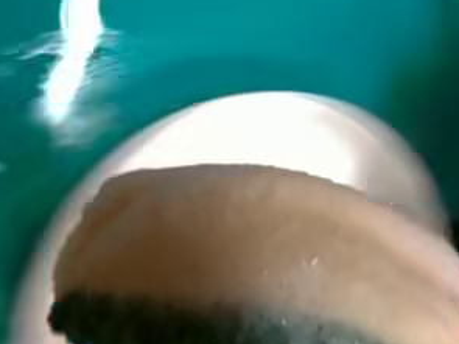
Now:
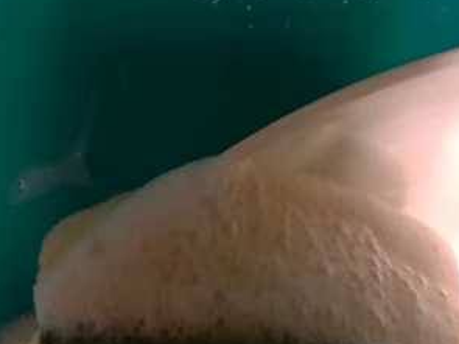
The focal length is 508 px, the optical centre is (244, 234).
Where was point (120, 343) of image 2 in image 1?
moved
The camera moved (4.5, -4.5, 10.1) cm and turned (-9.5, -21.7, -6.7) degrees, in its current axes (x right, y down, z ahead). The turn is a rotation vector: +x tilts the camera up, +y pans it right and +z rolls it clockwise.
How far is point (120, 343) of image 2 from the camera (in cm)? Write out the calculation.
Match in image 1: it moved, so can't triangulate
Depth by eye: about 6.6 cm
